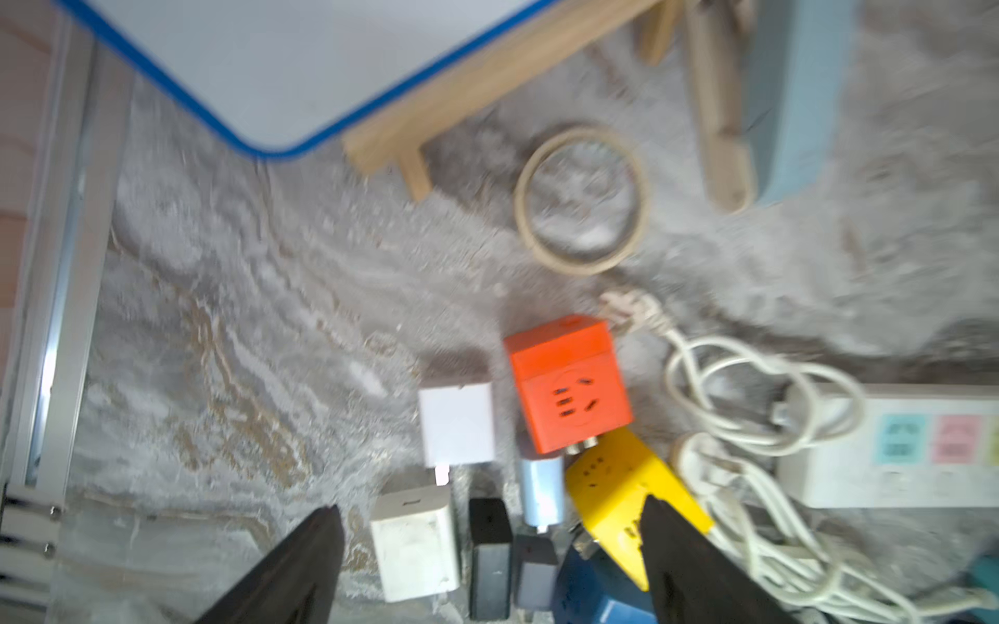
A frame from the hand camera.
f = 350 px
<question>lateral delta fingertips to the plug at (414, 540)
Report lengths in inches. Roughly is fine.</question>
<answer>Left by 2 in.</answer>
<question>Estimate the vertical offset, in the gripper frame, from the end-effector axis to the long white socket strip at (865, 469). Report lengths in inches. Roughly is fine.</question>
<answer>Down by 4 in.</answer>
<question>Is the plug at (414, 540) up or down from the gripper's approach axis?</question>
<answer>Down.</answer>
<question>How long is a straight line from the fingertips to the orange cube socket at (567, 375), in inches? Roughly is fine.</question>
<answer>5 in.</answer>
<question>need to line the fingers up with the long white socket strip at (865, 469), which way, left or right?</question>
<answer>Right.</answer>
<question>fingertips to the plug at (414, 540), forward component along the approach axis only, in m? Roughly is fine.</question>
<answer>0.08 m.</answer>
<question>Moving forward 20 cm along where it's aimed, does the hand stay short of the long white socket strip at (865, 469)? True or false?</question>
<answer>False.</answer>
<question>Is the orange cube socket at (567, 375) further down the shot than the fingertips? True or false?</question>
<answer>False.</answer>
